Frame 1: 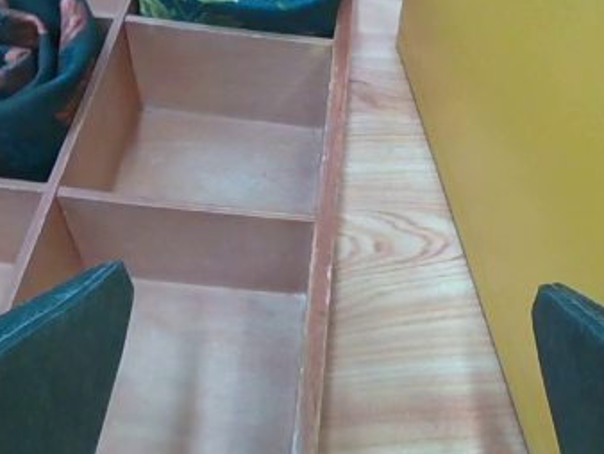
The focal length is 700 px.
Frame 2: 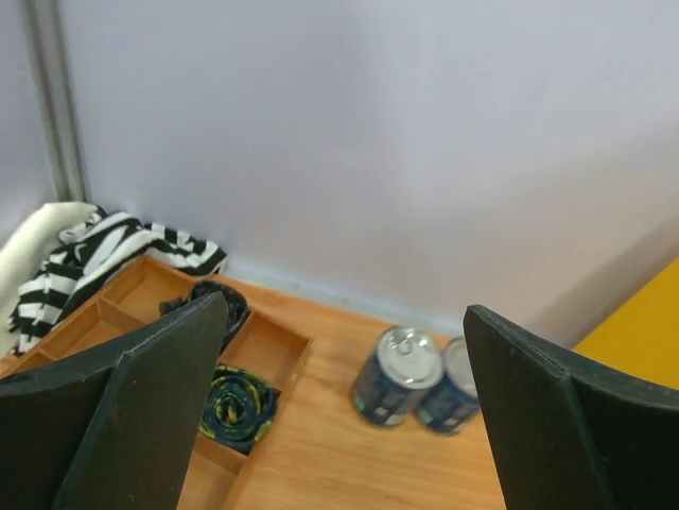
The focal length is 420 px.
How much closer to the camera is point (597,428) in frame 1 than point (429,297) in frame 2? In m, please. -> 0.561m
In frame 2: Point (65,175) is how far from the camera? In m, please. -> roughly 0.561m
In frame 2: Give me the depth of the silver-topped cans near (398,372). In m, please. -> roughly 0.470m
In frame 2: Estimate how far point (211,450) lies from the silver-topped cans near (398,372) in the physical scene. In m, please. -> roughly 0.216m
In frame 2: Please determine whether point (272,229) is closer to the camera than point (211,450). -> no
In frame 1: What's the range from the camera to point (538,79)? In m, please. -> roughly 0.193m
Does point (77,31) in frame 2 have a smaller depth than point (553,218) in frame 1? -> no
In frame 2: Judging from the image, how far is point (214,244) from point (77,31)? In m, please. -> roughly 0.308m
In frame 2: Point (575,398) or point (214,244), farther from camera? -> point (214,244)
